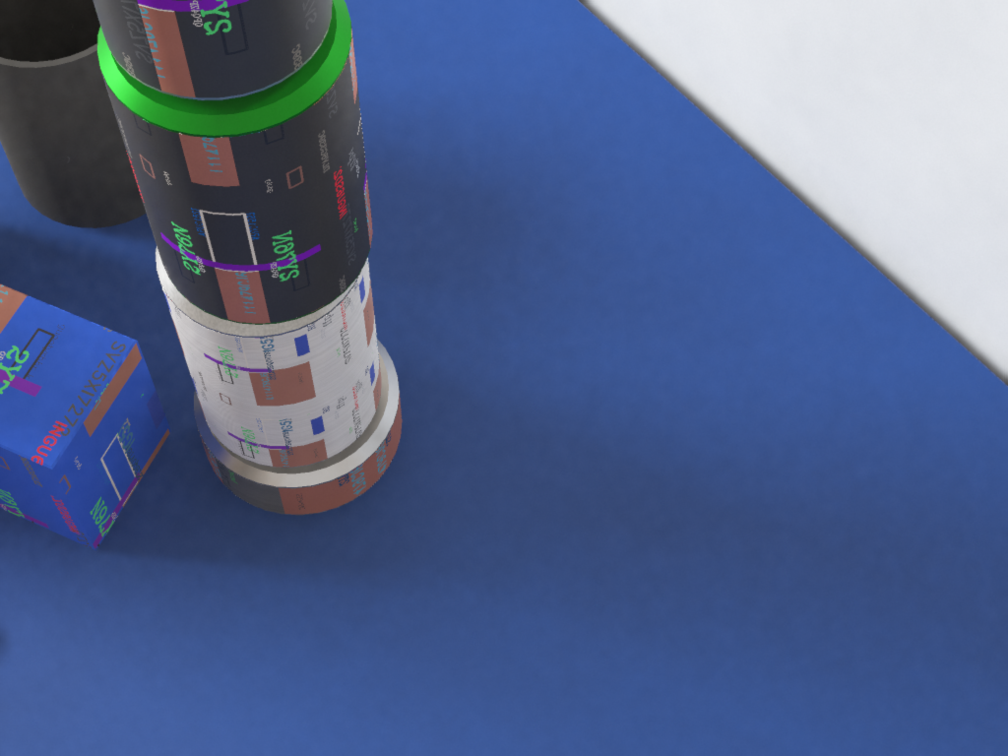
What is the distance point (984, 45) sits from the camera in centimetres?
59.5

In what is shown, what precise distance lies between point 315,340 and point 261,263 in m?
0.058

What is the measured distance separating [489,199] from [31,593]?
10.72 inches

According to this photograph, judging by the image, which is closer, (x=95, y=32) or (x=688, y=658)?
(x=688, y=658)

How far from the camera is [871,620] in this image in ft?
2.095

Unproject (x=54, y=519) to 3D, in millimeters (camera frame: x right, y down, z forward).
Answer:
(-182, 57, 636)

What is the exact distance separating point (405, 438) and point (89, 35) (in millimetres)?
243

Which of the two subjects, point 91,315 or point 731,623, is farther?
point 91,315

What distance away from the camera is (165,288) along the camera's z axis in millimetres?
545

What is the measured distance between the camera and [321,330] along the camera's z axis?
0.548m

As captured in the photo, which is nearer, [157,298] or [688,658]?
[688,658]

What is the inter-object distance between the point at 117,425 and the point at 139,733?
12.1 cm

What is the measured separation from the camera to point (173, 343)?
69.9cm

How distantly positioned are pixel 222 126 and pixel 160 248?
0.298 feet

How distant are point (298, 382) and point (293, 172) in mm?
122

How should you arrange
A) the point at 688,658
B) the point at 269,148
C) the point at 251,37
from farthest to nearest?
the point at 688,658, the point at 269,148, the point at 251,37

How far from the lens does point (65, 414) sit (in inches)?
23.33

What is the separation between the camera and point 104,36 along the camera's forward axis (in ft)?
1.452

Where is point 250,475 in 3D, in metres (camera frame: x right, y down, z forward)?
(-0.102, 0.039, 0.631)

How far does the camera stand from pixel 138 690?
620mm

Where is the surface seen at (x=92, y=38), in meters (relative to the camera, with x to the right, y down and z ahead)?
(-0.191, -0.158, 0.729)

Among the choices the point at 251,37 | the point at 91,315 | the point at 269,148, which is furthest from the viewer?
the point at 91,315

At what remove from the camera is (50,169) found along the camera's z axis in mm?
691
